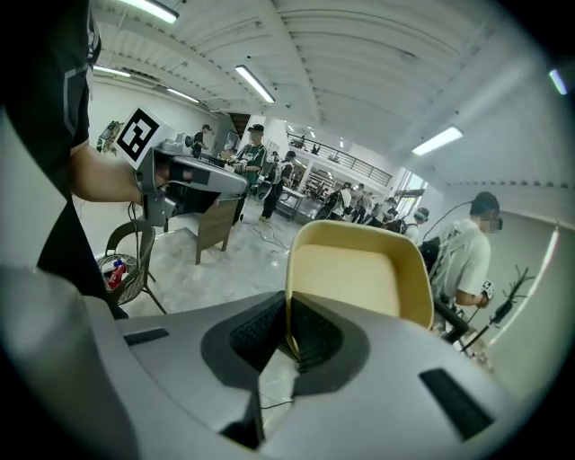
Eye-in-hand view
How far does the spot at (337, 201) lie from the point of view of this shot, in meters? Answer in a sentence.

The z-distance from the camera to the spot at (337, 201) is 2.61 m.

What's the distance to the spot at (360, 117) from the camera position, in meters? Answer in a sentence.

Seen from the camera, the spot at (360, 117) lies at a depth of 2.03 m.

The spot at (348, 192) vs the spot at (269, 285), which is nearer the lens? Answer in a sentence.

Weighing the spot at (348, 192) against the spot at (269, 285) for camera distance, the nearer is the spot at (269, 285).

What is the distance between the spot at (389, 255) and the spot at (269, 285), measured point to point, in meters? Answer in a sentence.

A straight line from the spot at (389, 255) to the spot at (269, 285) would be 1.49 m long.

